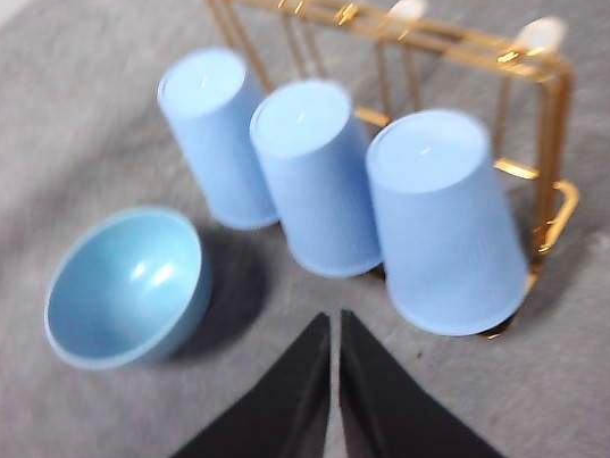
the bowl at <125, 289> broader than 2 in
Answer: Yes
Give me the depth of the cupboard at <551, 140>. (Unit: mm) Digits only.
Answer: 242
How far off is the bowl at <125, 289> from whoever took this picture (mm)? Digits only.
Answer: 404
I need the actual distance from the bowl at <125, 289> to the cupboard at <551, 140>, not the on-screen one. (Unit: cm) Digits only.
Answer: 32.6
